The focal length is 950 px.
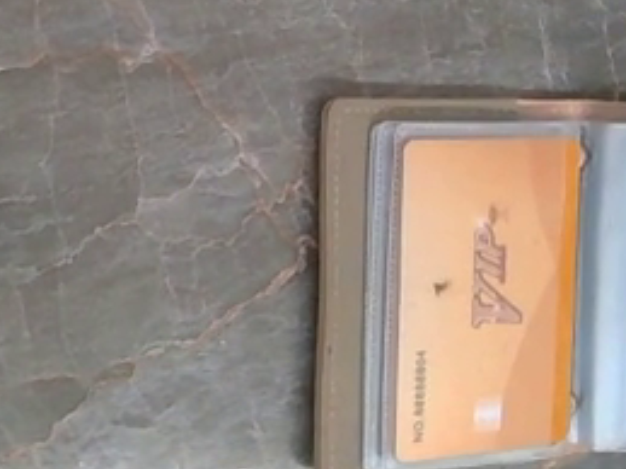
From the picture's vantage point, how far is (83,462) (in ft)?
0.794

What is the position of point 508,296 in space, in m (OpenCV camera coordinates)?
(0.052, 0.016, 0.268)

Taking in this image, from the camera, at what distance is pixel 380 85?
25.7 cm

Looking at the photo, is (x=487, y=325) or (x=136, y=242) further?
(x=487, y=325)

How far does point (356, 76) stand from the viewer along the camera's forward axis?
254 mm

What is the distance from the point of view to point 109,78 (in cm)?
22.8

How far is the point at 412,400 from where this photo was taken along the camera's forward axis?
26.1 cm

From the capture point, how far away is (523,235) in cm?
26.6

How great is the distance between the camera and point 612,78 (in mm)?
285

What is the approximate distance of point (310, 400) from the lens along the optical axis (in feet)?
0.867

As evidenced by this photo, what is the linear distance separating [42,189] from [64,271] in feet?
0.070

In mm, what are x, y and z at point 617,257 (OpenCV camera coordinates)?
(84, 6, 279)

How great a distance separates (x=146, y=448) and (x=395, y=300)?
0.075 metres

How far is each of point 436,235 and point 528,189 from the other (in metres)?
0.030

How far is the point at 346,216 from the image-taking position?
25.1 centimetres

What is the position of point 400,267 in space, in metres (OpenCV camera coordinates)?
(0.022, 0.008, 0.254)

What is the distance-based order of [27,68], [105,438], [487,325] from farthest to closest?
1. [487,325]
2. [105,438]
3. [27,68]

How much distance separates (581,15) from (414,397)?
0.118 metres

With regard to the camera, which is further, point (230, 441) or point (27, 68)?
point (230, 441)

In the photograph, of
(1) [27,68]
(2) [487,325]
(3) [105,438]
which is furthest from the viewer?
(2) [487,325]

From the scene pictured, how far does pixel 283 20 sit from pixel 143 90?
0.135ft

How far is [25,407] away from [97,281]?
0.036m
